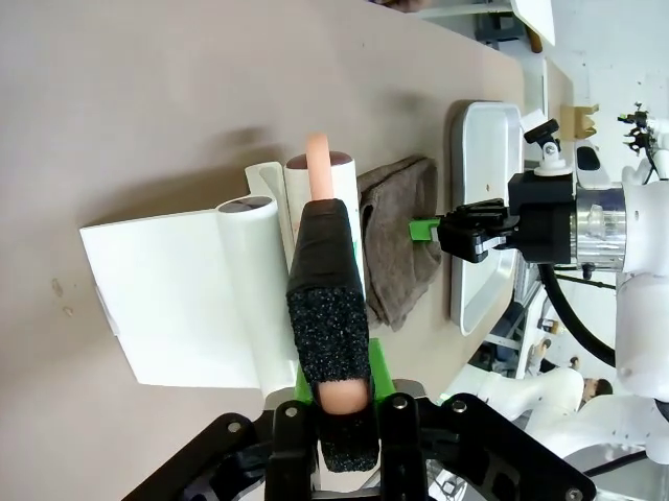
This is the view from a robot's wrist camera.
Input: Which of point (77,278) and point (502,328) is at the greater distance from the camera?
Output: point (502,328)
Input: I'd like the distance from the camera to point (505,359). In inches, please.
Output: 90.9
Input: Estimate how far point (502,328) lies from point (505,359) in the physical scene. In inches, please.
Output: 10.9
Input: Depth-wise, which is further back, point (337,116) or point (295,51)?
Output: point (337,116)
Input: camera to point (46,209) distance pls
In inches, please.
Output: 5.7
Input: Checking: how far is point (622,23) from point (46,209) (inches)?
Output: 159.6
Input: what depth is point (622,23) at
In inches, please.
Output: 86.1
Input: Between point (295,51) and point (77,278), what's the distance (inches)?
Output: 8.3
